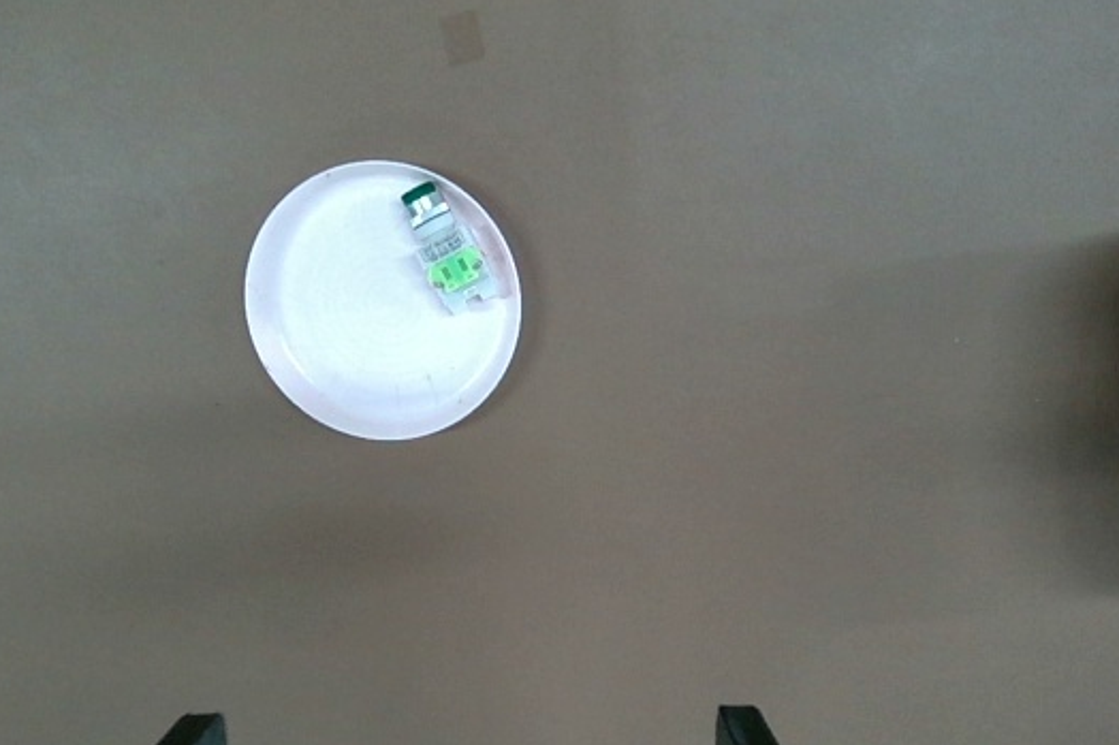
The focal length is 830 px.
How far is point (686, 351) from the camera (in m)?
0.56
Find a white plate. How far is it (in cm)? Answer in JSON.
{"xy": [359, 342], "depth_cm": 57.1}
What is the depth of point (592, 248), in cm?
55.0
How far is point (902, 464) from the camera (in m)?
0.57
